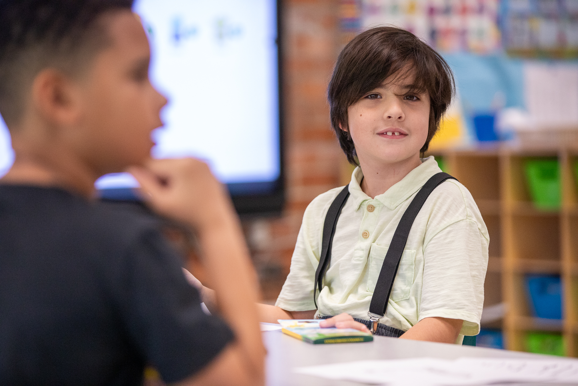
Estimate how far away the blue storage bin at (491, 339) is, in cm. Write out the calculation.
Opposite edges: (476, 338), (503, 338)
Actual size ~ 13.3 cm
Apparent size = 503 - 476 = 27 px
Focal length ~ 1230 px
Depth = focal length * actual size / apparent size = 1230 * 13.3 / 27 = 605.9 cm
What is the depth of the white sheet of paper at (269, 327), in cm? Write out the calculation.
Opposite edges: (260, 326), (281, 326)
Actual size ~ 3.6 cm
Apparent size = 281 - 260 = 21 px
Depth = focal length * actual size / apparent size = 1230 * 3.6 / 21 = 210.9 cm
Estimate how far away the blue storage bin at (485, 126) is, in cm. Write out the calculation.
Opposite edges: (485, 114), (485, 141)
Actual size ~ 14.8 cm
Apparent size = 141 - 114 = 27 px
Depth = focal length * actual size / apparent size = 1230 * 14.8 / 27 = 674.2 cm
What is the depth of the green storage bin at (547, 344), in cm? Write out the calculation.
Opposite edges: (525, 340), (563, 344)
Actual size ~ 18.6 cm
Apparent size = sqrt((563 - 525)**2 + (344 - 340)**2) = 38 px
Depth = focal length * actual size / apparent size = 1230 * 18.6 / 38 = 602.1 cm
